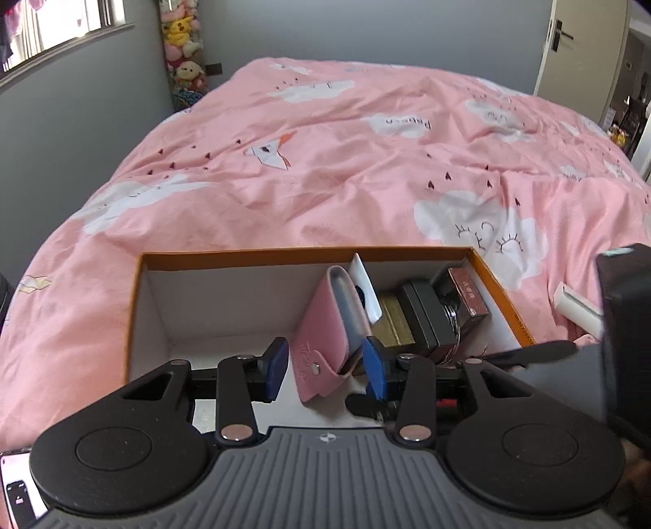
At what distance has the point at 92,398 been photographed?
16.1cm

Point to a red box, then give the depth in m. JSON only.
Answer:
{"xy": [468, 295], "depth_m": 0.265}

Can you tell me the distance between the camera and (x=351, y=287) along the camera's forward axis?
21.7 centimetres

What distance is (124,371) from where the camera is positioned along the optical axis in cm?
12.8

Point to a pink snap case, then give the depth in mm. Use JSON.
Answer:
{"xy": [325, 326], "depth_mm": 222}

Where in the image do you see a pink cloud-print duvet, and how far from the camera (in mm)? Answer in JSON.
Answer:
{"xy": [325, 162], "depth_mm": 457}

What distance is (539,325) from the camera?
312mm

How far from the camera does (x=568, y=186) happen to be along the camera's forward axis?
0.40 m

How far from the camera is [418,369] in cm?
9.0

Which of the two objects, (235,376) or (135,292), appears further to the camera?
(135,292)

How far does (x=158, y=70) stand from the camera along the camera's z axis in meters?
1.44

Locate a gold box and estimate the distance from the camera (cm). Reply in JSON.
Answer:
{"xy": [392, 320], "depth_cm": 26.7}

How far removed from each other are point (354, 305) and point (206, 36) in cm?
226.1

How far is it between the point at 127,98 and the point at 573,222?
6.577 feet

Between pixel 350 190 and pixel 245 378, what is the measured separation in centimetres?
36.9

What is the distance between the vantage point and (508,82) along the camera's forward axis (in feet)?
5.11

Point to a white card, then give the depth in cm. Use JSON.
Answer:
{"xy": [368, 285], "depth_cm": 21.5}

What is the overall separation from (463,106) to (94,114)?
63.54 inches

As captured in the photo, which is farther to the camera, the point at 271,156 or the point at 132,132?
the point at 132,132

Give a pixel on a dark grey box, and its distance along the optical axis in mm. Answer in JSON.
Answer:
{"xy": [428, 317], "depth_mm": 258}

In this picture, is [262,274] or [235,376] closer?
[235,376]

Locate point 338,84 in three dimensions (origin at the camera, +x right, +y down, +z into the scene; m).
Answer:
(0.029, -0.498, 0.694)

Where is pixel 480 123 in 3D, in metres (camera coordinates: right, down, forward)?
(0.390, -0.379, 0.634)
